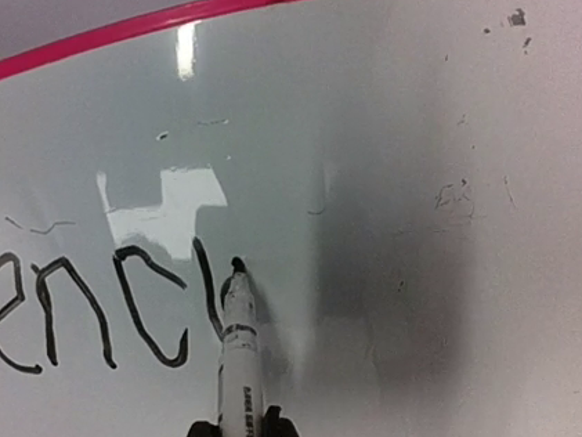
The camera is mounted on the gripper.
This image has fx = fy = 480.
Q1. Find the depth of the spot at <145, 134>.
A1. 12.7 cm.

Q2. What is the distance between the camera and the spot at <487, 333>?
A2. 14.2 cm.

Q3. How far away from the viewer does the spot at <161, 188> sit?
A3. 13.1 cm.

Q4. How far does the camera sit from the spot at <526, 365>?
A4. 14.6 cm.

Q5. What's the camera depth reading for the spot at <509, 75>?
A5. 12.3 cm.

Q6. What distance is there between the spot at <145, 134> and the spot at <509, 75>?
A6. 10.5 cm.

Q7. How far into the scene is the spot at <317, 180>, counting from the camera?
A7. 13.0 cm.

